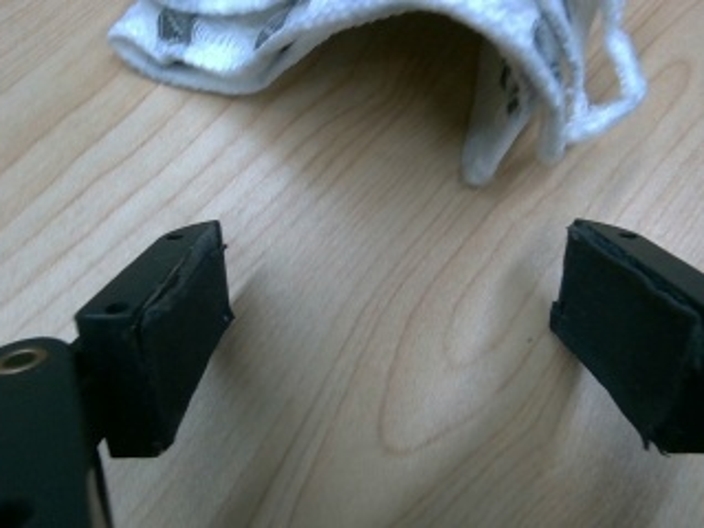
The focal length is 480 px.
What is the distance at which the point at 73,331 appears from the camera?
0.10 metres

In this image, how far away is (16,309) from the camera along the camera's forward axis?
105 millimetres

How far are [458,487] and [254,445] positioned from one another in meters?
0.04

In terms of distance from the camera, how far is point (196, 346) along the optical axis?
3.04 inches

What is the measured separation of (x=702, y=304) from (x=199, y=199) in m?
0.10

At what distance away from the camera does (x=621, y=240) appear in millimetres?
80

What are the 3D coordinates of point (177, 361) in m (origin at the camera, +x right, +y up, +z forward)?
(-0.025, -0.014, 0.070)

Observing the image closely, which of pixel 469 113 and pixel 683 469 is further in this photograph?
pixel 469 113

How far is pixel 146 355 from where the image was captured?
0.206 ft

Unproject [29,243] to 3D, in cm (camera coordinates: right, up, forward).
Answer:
(-7.3, 0.5, 11.0)

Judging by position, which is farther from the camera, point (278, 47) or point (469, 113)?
point (469, 113)

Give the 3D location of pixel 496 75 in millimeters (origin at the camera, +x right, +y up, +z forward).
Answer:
(33, 43, 108)

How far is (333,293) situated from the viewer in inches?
4.10

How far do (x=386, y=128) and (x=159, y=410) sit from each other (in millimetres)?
83

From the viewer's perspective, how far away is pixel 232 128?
119 mm

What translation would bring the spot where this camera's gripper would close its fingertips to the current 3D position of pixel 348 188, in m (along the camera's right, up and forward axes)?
(-0.013, 0.020, 0.002)

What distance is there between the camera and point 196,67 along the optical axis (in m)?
0.12

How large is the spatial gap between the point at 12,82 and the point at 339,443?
0.405ft

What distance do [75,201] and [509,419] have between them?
0.11 metres

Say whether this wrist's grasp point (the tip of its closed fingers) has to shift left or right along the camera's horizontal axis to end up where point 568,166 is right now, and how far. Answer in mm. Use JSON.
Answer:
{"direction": "right", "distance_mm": 40}

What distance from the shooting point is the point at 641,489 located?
0.294ft

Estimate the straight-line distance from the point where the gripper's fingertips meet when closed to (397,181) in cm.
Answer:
2.2

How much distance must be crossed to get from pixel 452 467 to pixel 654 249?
54mm

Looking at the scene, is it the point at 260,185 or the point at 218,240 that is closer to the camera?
the point at 218,240

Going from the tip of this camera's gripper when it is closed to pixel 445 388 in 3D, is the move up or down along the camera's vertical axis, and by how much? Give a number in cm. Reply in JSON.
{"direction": "down", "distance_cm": 2.3}
